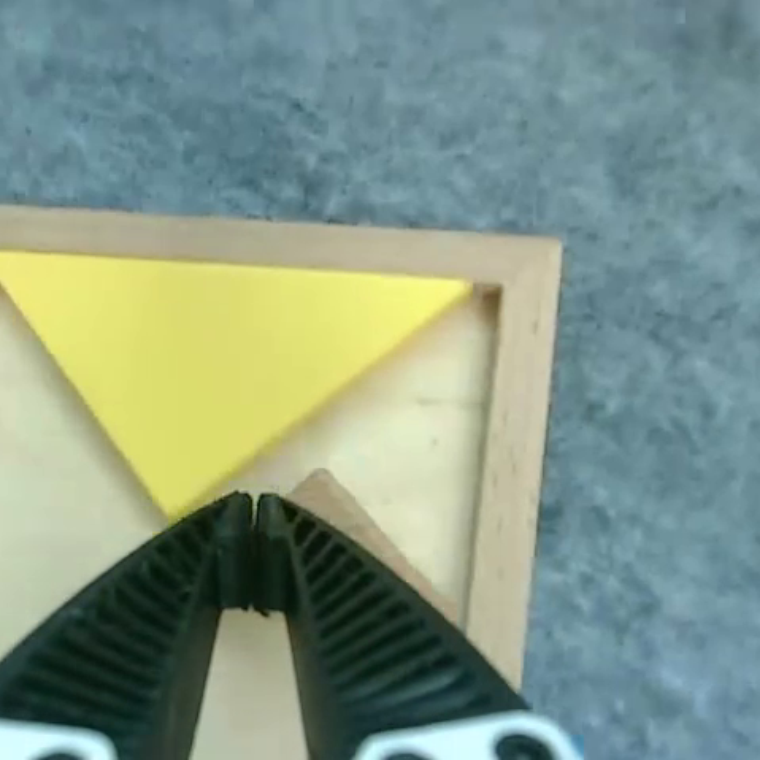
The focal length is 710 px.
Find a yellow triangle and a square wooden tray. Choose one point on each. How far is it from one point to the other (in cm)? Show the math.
Yellow triangle: pixel (195, 362), depth ~ 13.0 cm
Square wooden tray: pixel (13, 502), depth ~ 14.0 cm
Offset across the image ~ 4.6 cm
Depth offset = 14.0 - 13.0 = 1.0 cm
Total distance = sqrt(offset across the image**2 + depth offset**2) = sqrt(4.6**2 + 1.0**2) = 4.7 cm
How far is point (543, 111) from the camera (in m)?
0.137
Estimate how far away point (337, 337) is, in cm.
12.6
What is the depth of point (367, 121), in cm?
14.2
